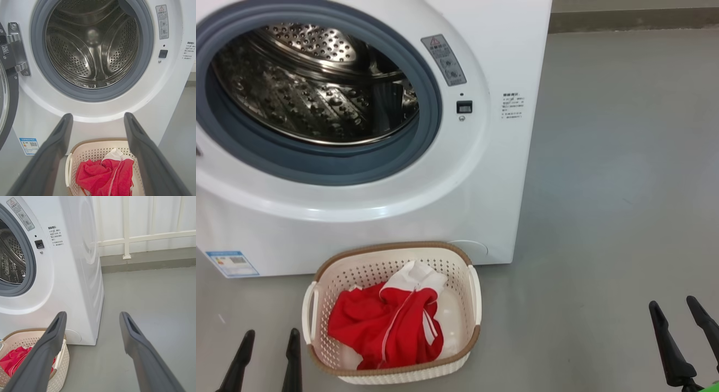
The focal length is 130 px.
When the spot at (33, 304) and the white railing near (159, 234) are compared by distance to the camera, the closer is the spot at (33, 304).
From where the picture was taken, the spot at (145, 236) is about 125.1 cm away.
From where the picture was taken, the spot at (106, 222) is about 127.3 cm away.
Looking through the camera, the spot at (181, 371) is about 49.5 cm away.
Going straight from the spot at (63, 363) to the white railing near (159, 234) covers 127.4 cm.
